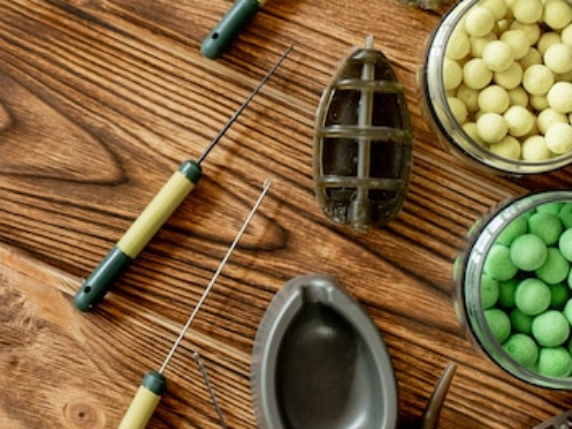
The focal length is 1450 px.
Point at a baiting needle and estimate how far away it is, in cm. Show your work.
Position in the image: (155, 214)
Opposite edges: (78, 308), (291, 46)
Span in pixels = sqrt((291 - 78)^2 + (308 - 46)^2) = 338 px
Physical span ≈ 10.1 cm
Depth = focal length * physical span / span in pixels = 1450 * 10.1 / 338 = 43.3 cm
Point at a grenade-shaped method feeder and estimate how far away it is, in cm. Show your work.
Position in the image: (362, 143)
Opposite edges: (359, 230), (367, 38)
Span in pixels = sqrt((367 - 359)^2 + (230 - 38)^2) = 192 px
Physical span ≈ 5.6 cm
Depth = focal length * physical span / span in pixels = 1450 * 5.6 / 192 = 42.3 cm
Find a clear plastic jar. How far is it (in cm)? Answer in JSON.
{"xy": [445, 93], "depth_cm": 41.7}
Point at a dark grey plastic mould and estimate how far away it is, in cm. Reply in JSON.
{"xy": [323, 382], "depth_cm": 43.0}
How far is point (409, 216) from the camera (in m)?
0.439
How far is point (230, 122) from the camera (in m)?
0.440
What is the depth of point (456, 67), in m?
0.419
